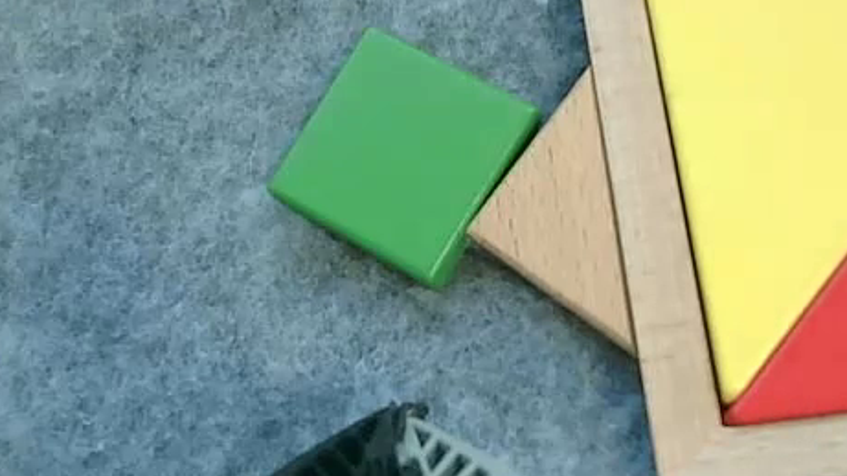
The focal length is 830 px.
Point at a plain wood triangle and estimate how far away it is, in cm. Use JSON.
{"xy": [550, 219], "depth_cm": 13.8}
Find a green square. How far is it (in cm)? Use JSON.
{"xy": [394, 164], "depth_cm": 14.5}
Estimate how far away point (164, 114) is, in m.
0.173
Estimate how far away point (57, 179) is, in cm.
17.7
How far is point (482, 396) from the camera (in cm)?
14.6
